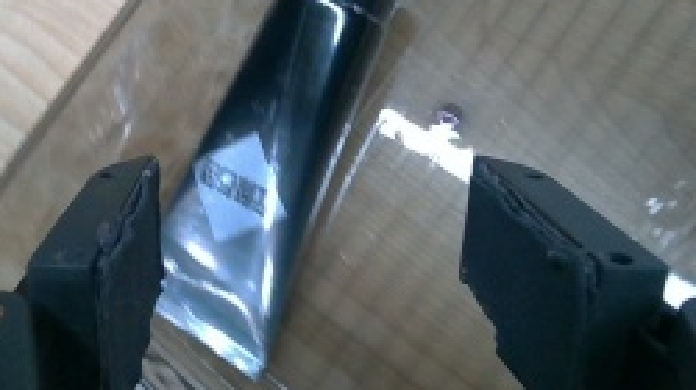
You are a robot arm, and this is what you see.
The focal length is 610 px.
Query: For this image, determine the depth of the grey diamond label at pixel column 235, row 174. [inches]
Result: 7.8 inches
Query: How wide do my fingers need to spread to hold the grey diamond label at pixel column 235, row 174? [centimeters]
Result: 2.7 centimeters
